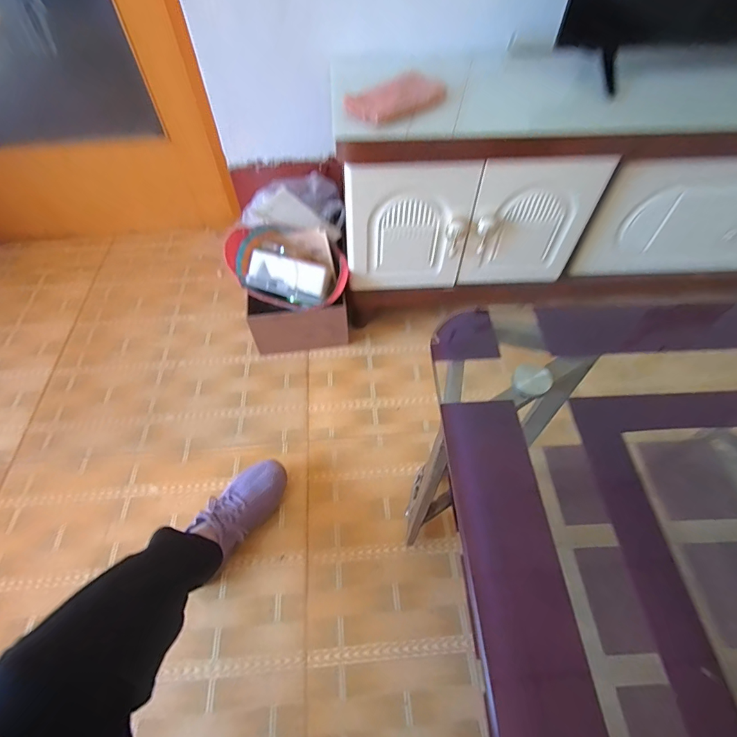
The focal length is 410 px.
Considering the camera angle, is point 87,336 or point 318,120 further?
point 87,336

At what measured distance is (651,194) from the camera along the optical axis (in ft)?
2.672

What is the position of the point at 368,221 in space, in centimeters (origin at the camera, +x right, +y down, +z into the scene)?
(0.1, -28.3, 78.9)

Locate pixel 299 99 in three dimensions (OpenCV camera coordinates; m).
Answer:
(-0.157, -0.611, 0.929)

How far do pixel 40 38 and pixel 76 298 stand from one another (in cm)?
177.5

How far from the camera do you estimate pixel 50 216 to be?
1.296 m

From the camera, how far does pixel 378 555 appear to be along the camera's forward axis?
2.432 ft

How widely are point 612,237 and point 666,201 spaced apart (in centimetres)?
10.9

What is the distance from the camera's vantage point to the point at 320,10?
0.811 m

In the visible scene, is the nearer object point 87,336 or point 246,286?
point 246,286

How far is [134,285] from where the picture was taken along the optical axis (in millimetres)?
1178

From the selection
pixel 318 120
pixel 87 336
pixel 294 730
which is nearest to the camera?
pixel 294 730

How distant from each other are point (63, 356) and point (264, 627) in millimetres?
831

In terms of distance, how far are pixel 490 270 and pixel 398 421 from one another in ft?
1.309

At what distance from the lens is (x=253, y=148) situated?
3.243 feet

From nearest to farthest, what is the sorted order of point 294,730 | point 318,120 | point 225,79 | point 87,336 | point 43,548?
point 294,730
point 43,548
point 225,79
point 318,120
point 87,336

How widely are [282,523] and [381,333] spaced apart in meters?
0.507

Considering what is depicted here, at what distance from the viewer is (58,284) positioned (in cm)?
120.5

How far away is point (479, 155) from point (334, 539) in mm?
730

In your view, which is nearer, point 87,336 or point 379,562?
point 379,562

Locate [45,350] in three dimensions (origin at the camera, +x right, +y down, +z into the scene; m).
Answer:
(-0.829, -0.045, 1.051)

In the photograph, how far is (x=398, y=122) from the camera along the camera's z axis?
0.664 meters

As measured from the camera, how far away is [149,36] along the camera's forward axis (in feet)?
3.468
